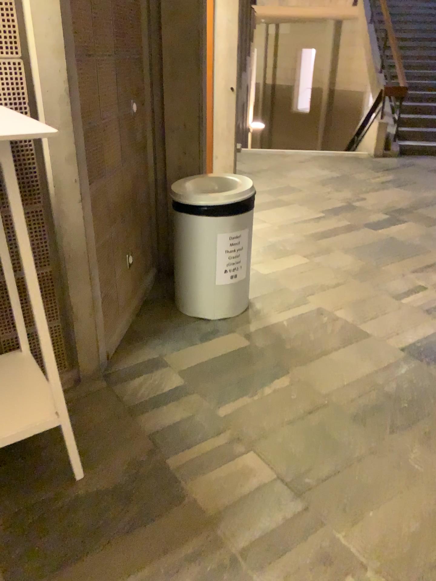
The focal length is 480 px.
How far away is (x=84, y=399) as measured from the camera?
2.08m

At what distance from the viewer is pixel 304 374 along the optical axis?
227cm

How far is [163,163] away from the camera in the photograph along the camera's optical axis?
116 inches

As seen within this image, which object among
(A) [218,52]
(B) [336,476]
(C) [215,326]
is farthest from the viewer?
(A) [218,52]

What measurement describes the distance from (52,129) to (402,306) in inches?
90.0

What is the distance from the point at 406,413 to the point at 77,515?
1.35m

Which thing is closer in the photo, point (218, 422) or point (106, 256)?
point (218, 422)

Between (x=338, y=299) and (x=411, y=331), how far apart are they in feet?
1.59

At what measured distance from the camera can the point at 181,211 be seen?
8.15 ft

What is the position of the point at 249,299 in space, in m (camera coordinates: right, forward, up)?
(0.20, 2.94, -0.09)

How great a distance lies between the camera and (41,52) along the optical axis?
1610mm

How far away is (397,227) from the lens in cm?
420

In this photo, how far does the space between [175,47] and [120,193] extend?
89 centimetres

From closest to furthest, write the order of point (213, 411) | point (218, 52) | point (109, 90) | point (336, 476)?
point (336, 476), point (213, 411), point (109, 90), point (218, 52)

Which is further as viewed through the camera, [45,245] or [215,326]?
[215,326]

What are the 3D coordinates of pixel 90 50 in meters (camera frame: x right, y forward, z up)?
(-0.50, 1.92, 0.93)

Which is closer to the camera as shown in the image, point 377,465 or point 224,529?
point 224,529

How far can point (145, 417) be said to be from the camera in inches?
77.8

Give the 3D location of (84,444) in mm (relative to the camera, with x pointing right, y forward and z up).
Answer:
(-504, 1832, -609)

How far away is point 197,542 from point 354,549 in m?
0.48

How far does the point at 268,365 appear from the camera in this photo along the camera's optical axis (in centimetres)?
233

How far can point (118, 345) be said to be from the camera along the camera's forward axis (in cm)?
247

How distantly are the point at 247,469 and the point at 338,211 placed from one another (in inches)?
132
